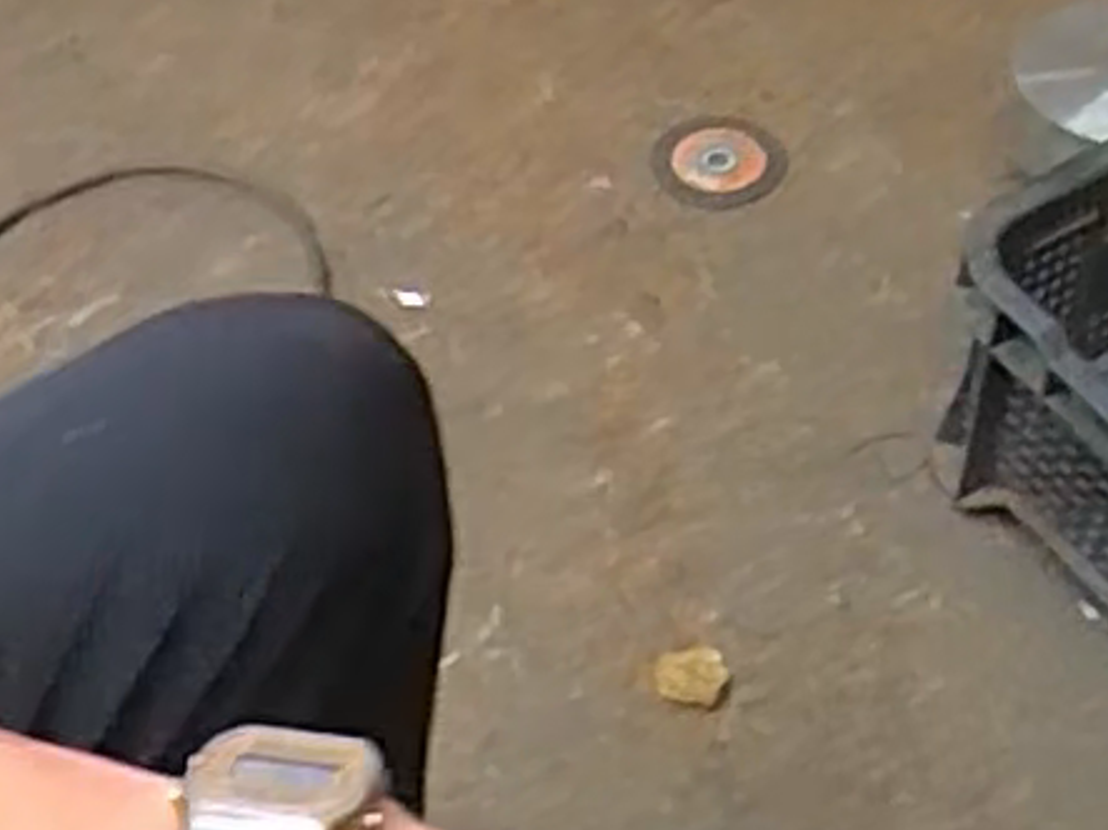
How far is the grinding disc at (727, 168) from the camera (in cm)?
115.5
